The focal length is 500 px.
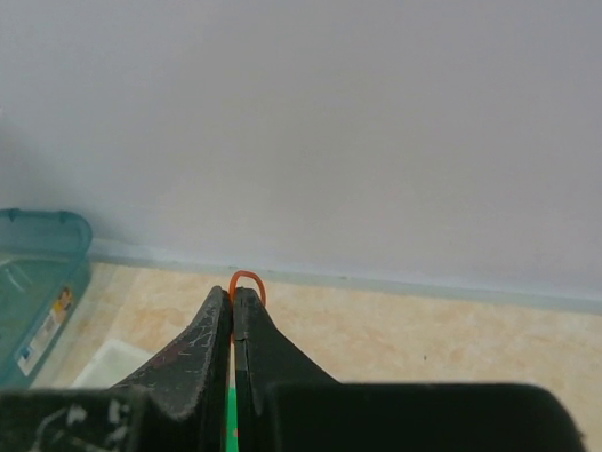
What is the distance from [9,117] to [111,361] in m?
0.358

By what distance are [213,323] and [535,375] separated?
556mm

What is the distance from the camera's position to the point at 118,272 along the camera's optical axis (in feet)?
2.422

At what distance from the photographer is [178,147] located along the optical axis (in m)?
0.605

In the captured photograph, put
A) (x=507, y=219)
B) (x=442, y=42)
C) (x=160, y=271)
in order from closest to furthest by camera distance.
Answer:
(x=442, y=42), (x=507, y=219), (x=160, y=271)

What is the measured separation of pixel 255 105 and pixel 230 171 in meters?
0.103

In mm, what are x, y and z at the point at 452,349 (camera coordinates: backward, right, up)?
(-600, 177, -145)

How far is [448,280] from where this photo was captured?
0.669 metres

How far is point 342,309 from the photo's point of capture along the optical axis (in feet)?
2.147

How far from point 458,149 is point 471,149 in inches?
0.48

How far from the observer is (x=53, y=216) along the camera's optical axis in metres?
0.730

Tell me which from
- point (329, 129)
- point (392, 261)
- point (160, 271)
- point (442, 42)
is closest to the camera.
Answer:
point (442, 42)

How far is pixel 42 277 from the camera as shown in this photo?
0.743m

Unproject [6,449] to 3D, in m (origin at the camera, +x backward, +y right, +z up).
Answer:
(-0.029, -0.019, -0.014)

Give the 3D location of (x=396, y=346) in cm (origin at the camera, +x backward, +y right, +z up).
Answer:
(-60.9, 11.4, -14.5)

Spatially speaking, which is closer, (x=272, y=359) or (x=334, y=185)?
(x=272, y=359)

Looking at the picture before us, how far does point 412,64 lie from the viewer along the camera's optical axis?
481mm

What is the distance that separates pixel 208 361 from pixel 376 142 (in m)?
0.483

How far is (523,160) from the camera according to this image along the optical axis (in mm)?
531

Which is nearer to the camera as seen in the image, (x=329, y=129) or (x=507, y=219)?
(x=329, y=129)

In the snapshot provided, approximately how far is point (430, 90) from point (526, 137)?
0.353 feet

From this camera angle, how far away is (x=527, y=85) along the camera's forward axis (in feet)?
1.557

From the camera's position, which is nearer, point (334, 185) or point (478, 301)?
point (334, 185)
